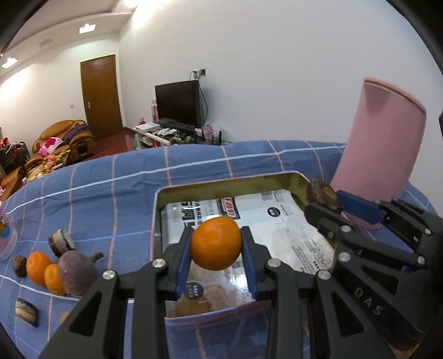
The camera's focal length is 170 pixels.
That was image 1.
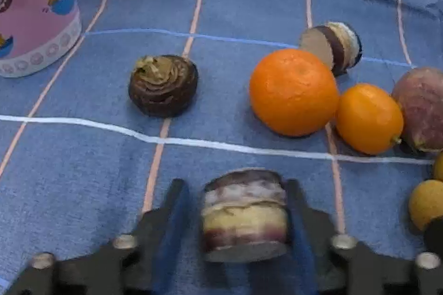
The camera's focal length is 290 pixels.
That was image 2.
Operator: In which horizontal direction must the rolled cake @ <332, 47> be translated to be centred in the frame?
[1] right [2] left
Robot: [2]
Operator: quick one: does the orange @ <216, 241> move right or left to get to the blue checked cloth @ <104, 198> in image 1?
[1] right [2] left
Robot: [2]
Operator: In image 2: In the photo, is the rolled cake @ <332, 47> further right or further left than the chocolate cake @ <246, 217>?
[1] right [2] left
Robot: [1]
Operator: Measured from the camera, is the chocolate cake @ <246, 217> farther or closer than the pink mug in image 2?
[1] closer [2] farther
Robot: [1]
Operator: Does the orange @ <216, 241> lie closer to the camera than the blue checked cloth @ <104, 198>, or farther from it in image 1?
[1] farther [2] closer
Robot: [2]
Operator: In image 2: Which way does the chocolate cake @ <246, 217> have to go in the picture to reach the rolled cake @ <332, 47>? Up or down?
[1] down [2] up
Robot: [2]
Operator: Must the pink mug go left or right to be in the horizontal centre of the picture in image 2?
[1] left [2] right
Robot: [2]
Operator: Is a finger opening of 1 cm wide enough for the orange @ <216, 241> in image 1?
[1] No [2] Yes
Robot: [1]
